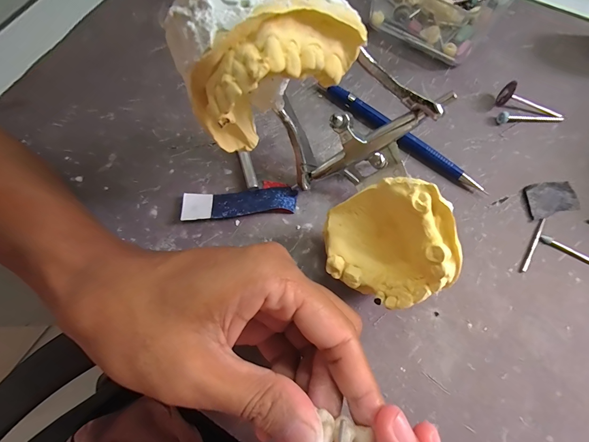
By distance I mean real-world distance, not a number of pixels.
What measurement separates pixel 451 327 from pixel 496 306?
3.1 centimetres

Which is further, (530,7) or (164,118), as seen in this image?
(530,7)

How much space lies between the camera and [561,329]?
0.166 meters

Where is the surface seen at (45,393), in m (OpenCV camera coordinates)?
(-0.321, 0.222, 0.370)

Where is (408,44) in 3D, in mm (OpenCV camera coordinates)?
(93, -144, 234)

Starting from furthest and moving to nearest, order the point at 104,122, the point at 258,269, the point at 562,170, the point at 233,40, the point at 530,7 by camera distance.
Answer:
1. the point at 530,7
2. the point at 104,122
3. the point at 562,170
4. the point at 258,269
5. the point at 233,40

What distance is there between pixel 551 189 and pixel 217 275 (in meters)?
0.218

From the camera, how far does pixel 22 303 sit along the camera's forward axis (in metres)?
0.629

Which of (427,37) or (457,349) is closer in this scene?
(457,349)

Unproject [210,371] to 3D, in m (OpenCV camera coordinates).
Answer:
(-0.030, 0.055, 0.104)

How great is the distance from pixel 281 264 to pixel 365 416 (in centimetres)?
6.6

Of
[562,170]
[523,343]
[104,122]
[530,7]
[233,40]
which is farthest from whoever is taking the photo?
[530,7]

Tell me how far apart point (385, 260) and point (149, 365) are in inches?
4.63

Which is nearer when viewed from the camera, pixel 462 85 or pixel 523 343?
pixel 523 343

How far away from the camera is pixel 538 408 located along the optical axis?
0.508 ft

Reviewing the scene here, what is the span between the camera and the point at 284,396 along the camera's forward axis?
109 mm

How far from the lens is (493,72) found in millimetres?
223

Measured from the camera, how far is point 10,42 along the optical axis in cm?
27.5

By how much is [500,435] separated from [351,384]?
106mm

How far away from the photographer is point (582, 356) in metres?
0.162

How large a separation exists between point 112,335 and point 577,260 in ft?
0.829

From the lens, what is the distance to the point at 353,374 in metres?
0.113

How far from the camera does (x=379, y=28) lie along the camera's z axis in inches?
9.26
